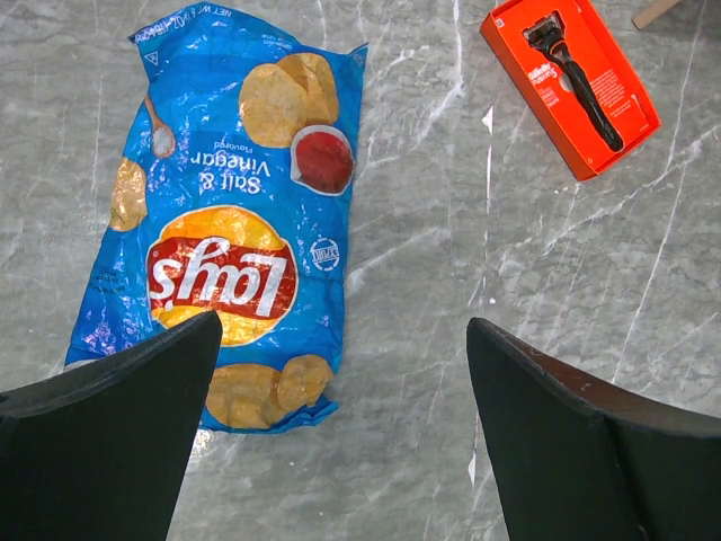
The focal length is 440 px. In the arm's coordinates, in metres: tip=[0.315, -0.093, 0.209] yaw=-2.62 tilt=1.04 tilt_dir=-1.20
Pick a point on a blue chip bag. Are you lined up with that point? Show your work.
Blue chip bag: pixel (231, 192)
Going straight down, the gripper lands at: (292, 330)
Gap right in the picture ≈ -0.046 m
Gap up in the picture ≈ 0.093 m
Picture right, in the arm's axes = (cos(yaw), sin(yaw)) = (cos(-2.62), sin(-2.62)) = (-0.867, -0.498)
Picture up, in the arm's axes = (-sin(yaw), cos(yaw)) = (0.498, -0.867)
Move = gap right · picture right + gap up · picture up = -0.046 · (-0.867, -0.498) + 0.093 · (0.498, -0.867) = (0.086, -0.058) m
New position = tip + move = (0.315, -0.093) + (0.086, -0.058) = (0.401, -0.151) m
Distance to move = √(0.086² + (-0.058)²) = 0.104 m
Lined up (within 0.02 m)? 0.104 ≥ 0.02, so no
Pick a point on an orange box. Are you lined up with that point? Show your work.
Orange box: pixel (620, 90)
Going straight down, the gripper lands at: (292, 330)
Gap right in the picture ≈ 0.300 m
Gap up in the picture ≈ 0.229 m
Picture right, in the arm's axes = (cos(yaw), sin(yaw)) = (cos(-2.62), sin(-2.62)) = (-0.867, -0.498)
Picture up, in the arm's axes = (-sin(yaw), cos(yaw)) = (0.498, -0.867)
Move = gap right · picture right + gap up · picture up = 0.300 · (-0.867, -0.498) + 0.229 · (0.498, -0.867) = (-0.146, -0.348) m
New position = tip + move = (0.315, -0.093) + (-0.146, -0.348) = (0.169, -0.441) m
Distance to move = √((-0.146)² + (-0.348)²) = 0.377 m
Lined up (within 0.02 m)? 0.377 ≥ 0.02, so no
